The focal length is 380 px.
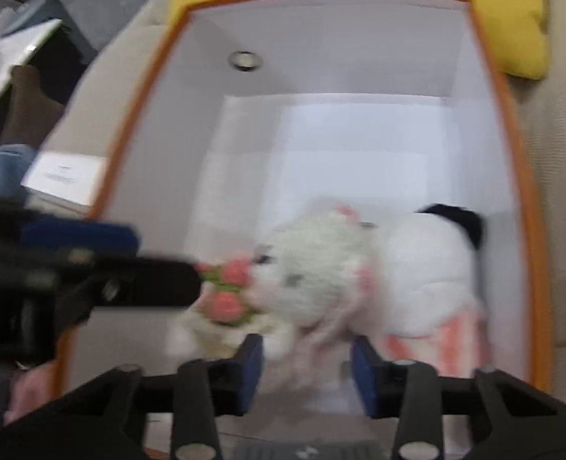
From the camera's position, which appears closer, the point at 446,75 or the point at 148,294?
the point at 148,294

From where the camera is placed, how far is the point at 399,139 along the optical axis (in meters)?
0.275

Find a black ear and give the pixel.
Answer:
(466, 221)

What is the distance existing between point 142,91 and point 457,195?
0.222 meters

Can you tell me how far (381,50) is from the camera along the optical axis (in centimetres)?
24.3

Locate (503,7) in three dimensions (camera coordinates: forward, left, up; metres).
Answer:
(0.241, -0.181, 0.194)

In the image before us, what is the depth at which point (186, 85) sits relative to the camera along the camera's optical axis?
24.5 centimetres

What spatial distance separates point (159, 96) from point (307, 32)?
0.113 metres

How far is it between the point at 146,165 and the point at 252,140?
4.11 inches

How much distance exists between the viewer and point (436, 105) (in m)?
0.275

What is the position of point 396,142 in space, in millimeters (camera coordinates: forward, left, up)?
(275, -86, 68)

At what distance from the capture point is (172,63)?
0.226 meters

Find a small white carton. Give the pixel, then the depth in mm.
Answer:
(63, 178), 326 mm

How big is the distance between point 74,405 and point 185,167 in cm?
21.3

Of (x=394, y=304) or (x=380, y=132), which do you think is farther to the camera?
(x=380, y=132)

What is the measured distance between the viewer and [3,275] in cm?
7.2

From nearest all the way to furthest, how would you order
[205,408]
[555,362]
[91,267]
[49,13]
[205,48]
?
[205,408]
[91,267]
[555,362]
[205,48]
[49,13]

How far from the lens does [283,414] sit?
0.215 m

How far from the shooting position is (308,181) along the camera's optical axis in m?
0.278
